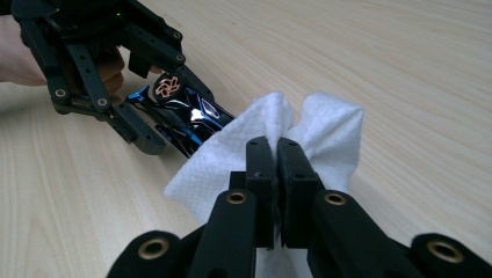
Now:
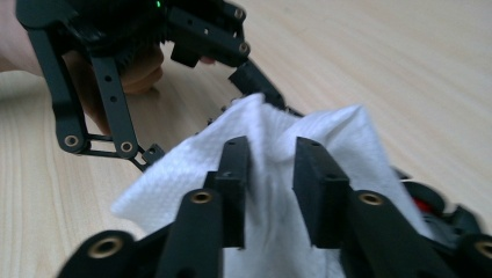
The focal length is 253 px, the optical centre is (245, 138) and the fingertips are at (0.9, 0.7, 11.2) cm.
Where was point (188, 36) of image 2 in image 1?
[139, 42]
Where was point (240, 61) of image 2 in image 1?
[178, 67]
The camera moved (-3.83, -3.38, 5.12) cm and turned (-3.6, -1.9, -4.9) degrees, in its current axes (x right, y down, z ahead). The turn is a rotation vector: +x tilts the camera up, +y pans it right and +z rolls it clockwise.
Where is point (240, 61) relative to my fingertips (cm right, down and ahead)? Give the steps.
Same point in image 1: (178, 67)
Lens distortion: small
Corrected for the turn = (178, 67) rotated by (3.6, 1.9, 4.9) degrees = (193, 45)
Shift in x = 193 - 240 = -47 px
Pixels from centre = 193 - 245 = -52 px
Depth = (focal length * move right - pixels from centre * move ahead) / shift = (253 * (-3.83) - (-52) * 5.12) / (-47) = (-968.99 - (-266.24)) / (-47) = -702.75 / (-47) = 15.0 cm
Right of the camera = (x - centre x) * depth / focal length = (240 - 245) * 15.0 / 253 = -0.3 cm
Down from the camera = (y - centre y) * depth / focal length = (61 - 138) * 15.0 / 253 = -4.6 cm
From the fingertips = (right, down, depth) - fingertips = (-0.3, -4.6, 15.0) - (0.9, 0.7, 11.2) = (-1.2, -5.3, 3.8) cm
Between the fingers? no
